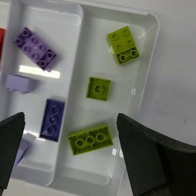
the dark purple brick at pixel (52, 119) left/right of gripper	left
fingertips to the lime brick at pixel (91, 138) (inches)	4
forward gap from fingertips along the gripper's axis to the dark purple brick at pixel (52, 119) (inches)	2
